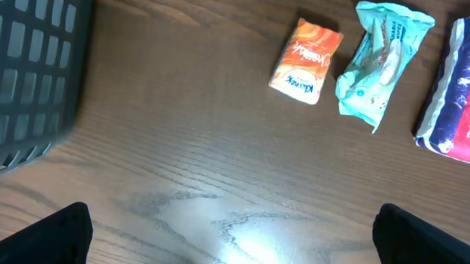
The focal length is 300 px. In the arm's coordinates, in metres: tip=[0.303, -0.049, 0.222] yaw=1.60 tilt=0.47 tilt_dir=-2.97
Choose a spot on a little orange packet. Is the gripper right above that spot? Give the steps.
Little orange packet: pixel (298, 77)
Where the gripper would land: (245, 147)
Gap right in the picture ≈ 0.051 m
Gap up in the picture ≈ 0.073 m
Picture right, in the arm's axes = (cos(yaw), sin(yaw)) = (cos(1.60), sin(1.60)) = (-0.029, 1.000)
Picture up, in the arm's axes = (-sin(yaw), cos(yaw)) = (-1.000, -0.029)
Move = gap right × picture right + gap up × picture up = 0.051 × (-0.029, 1.000) + 0.073 × (-1.000, -0.029) = (-0.074, 0.049) m
New position = tip + move = (0.303, -0.049) + (-0.074, 0.049) = (0.229, 0.000) m
Length of the move = √((-0.074)² + 0.049²) = 0.089 m
Lined up (within 0.02 m)? 0.089 ≥ 0.02, so no
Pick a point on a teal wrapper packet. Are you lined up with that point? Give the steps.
Teal wrapper packet: pixel (397, 27)
Where the gripper would land: (245, 147)
Gap right in the picture ≈ 0.140 m
Gap up in the picture ≈ 0.117 m
Picture right, in the arm's axes = (cos(yaw), sin(yaw)) = (cos(1.60), sin(1.60)) = (-0.029, 1.000)
Picture up, in the arm's axes = (-sin(yaw), cos(yaw)) = (-1.000, -0.029)
Move = gap right × picture right + gap up × picture up = 0.140 × (-0.029, 1.000) + 0.117 × (-1.000, -0.029) = (-0.121, 0.137) m
New position = tip + move = (0.303, -0.049) + (-0.121, 0.137) = (0.182, 0.088) m
Length of the move = √((-0.121)² + 0.137²) = 0.183 m
Lined up (within 0.02 m)? 0.183 ≥ 0.02, so no
